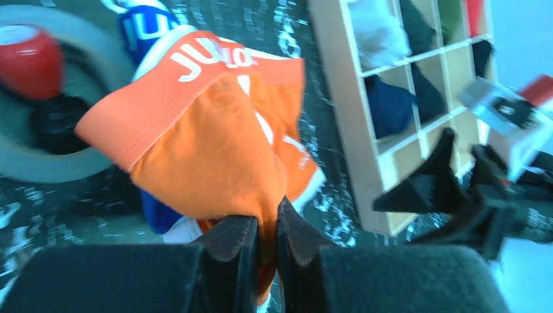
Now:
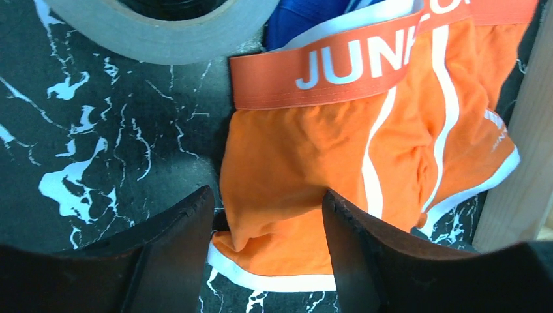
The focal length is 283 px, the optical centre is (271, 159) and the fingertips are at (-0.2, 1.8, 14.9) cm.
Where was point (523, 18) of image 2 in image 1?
[296, 80]
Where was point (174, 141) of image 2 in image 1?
[98, 231]
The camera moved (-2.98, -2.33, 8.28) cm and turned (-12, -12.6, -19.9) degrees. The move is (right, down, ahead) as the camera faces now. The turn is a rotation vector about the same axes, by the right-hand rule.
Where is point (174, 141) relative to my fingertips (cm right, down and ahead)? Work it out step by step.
Same point in image 1: (98, 231)
Lens distortion: small
Corrected for the turn = (98, 231) rotated by (12, 12.6, 19.9) degrees = (172, 121)
Disparity in y = 121 - 141 = -20 px
Pixels from centre = 121 - 159 = -38 px
Depth = (focal length * move down - pixels from centre * move ahead) / disparity = (283 * (-2.33) - (-38) * 8.28) / (-20) = (-659.39 - (-314.64)) / (-20) = -344.75 / (-20) = 17.2 cm
Right of the camera = (x - centre x) * depth / focal length = (174 - 271) * 17.2 / 283 = -5.9 cm
Down from the camera = (y - centre y) * depth / focal length = (141 - 159) * 17.2 / 283 = -1.1 cm
Offset = (right, down, depth) - fingertips = (-5.9, -1.1, 17.2) - (-0.2, 1.8, 14.9) = (-5.7, -2.9, 2.3) cm
Between the fingers? no
